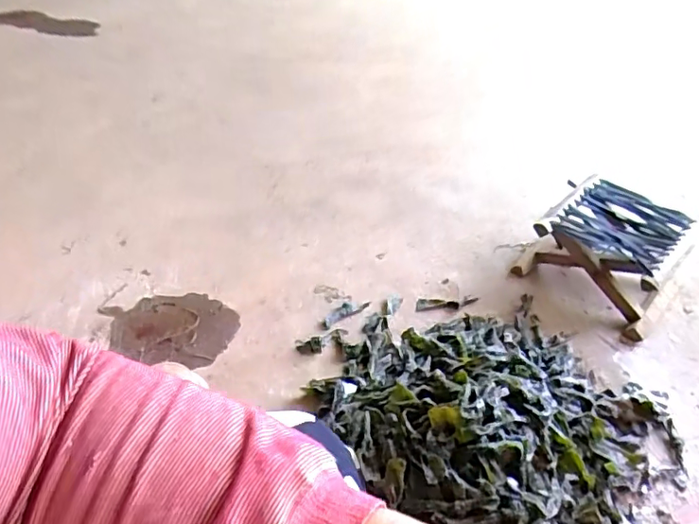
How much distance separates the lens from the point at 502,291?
100.4 centimetres

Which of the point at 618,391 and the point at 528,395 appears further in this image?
the point at 618,391

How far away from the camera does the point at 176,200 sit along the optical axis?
123.2cm

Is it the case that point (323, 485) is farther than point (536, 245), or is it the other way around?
point (536, 245)

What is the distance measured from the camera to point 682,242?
937mm

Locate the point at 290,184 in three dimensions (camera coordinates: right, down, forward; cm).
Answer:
(-12.8, -16.8, 117.0)

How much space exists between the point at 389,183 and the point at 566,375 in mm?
612

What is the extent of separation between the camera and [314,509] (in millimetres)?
186

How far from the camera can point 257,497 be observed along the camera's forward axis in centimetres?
18.2

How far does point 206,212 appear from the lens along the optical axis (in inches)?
44.81

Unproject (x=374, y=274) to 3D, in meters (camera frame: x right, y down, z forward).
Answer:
(0.047, 0.025, 1.033)

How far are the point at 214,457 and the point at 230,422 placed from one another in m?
0.02

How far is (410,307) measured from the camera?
95.7 cm

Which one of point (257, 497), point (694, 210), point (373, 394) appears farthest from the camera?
point (694, 210)

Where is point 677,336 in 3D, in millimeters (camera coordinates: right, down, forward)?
(596, 135, 974)

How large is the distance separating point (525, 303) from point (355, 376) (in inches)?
15.01

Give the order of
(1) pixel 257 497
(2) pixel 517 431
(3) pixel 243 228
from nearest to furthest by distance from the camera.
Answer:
1. (1) pixel 257 497
2. (2) pixel 517 431
3. (3) pixel 243 228

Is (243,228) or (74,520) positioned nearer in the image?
(74,520)

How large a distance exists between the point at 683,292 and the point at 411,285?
0.54 metres

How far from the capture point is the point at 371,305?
941mm

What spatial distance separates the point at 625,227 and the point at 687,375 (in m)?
0.28

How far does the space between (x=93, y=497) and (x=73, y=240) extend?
968 millimetres

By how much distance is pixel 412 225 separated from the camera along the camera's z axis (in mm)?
1115
